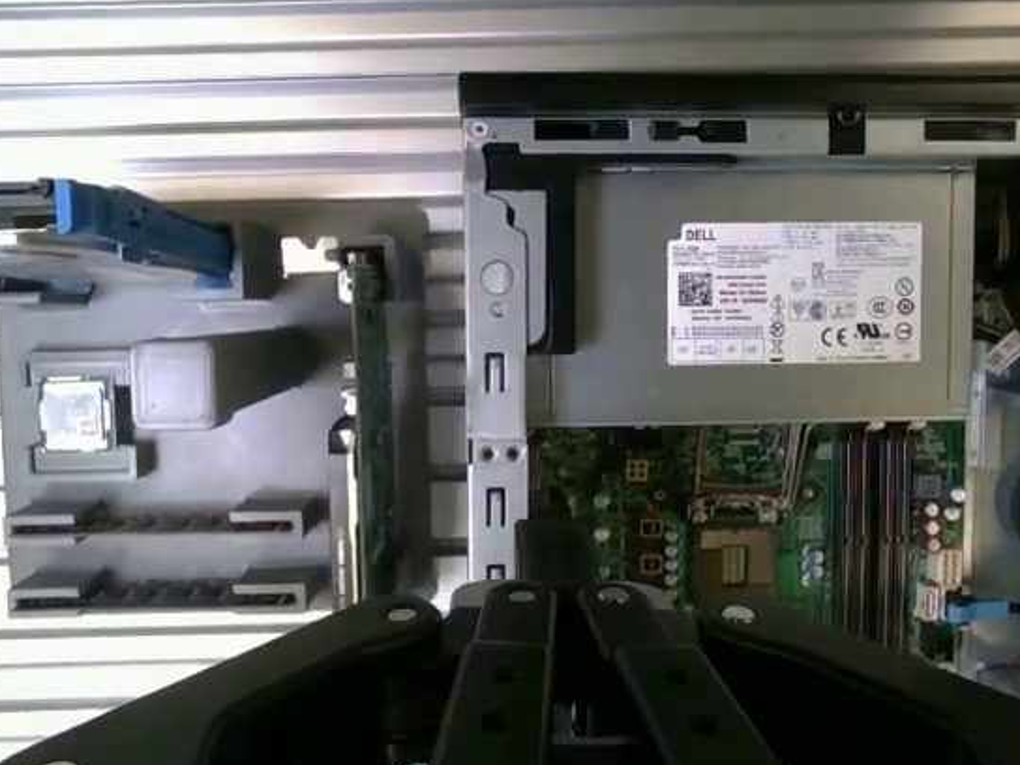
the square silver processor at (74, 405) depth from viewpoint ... 14.1 inches.
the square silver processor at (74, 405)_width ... 1.3 inches.
